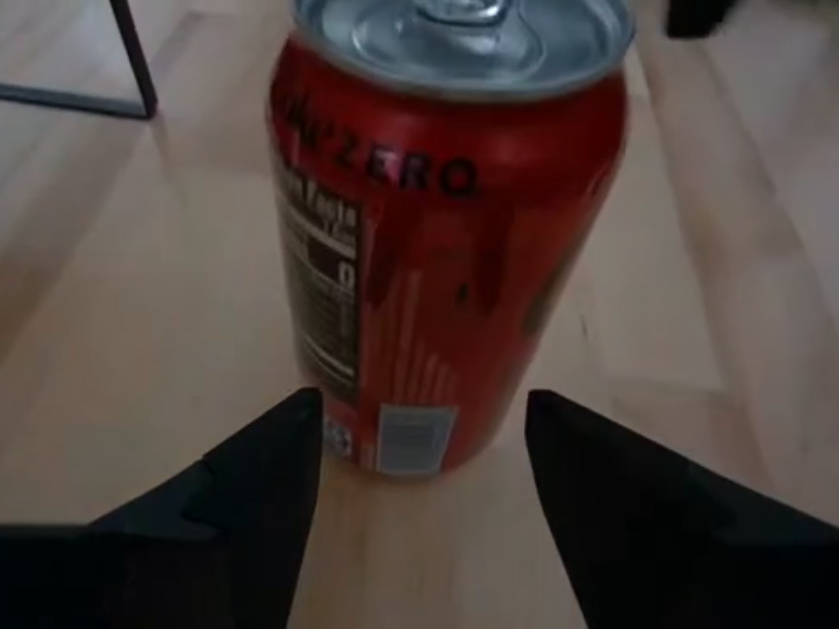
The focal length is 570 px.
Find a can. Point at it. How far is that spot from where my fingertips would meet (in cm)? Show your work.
Where the fingertips would meet: pixel (430, 418), depth ≈ 11.0 cm
Can: pixel (446, 116), depth ≈ 7.6 cm
Ahead = object depth - fingertip depth = 7.6 - 11.0 = -3.4 cm
Right of the fingertips ≈ -0.1 cm
Down from the fingertips ≈ -4.6 cm
Distance = √(ahead² + right² + down²) = √((-3.4)² + (-0.1)² + (-4.6)²) = 5.7 cm
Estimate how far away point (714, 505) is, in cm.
6.3
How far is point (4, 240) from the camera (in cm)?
22.3
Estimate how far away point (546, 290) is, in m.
0.104
